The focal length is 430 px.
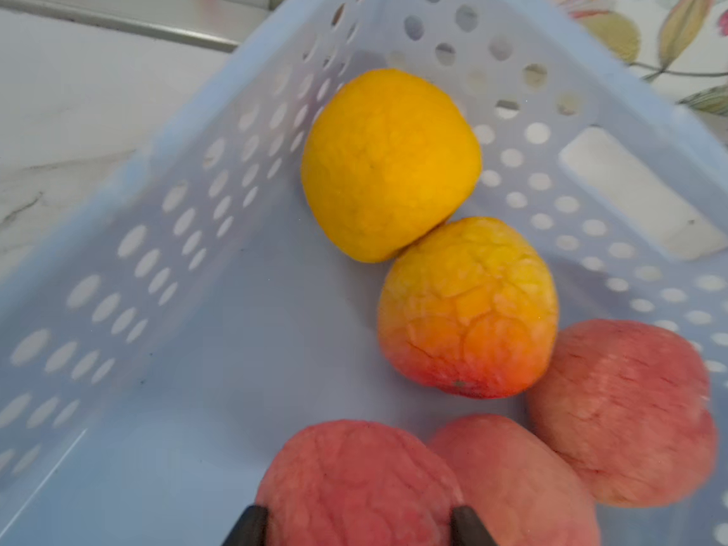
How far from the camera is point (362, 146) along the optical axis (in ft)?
0.438

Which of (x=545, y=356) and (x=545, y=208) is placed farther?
(x=545, y=208)

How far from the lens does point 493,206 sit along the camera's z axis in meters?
0.196

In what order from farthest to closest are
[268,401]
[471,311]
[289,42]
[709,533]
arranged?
1. [709,533]
2. [268,401]
3. [471,311]
4. [289,42]

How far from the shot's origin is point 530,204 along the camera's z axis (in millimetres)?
185

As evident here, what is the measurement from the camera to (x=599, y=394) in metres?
0.147

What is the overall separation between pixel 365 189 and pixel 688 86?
0.291 metres

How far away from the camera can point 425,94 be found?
139 millimetres

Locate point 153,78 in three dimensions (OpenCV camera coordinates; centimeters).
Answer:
(-9.1, -7.9, 18.7)

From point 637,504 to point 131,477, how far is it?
173 millimetres

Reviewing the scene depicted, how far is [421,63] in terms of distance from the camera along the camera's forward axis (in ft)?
0.529

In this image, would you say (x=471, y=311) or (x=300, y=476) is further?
(x=471, y=311)

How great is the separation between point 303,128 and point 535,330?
0.349 ft

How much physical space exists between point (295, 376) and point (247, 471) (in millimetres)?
35

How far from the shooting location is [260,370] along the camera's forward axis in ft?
0.514

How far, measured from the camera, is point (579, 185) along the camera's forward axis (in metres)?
0.168

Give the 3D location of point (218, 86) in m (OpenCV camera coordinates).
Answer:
(-0.033, -0.040, 0.098)

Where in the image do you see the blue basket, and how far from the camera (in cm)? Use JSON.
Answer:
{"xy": [20, 448], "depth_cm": 10.5}
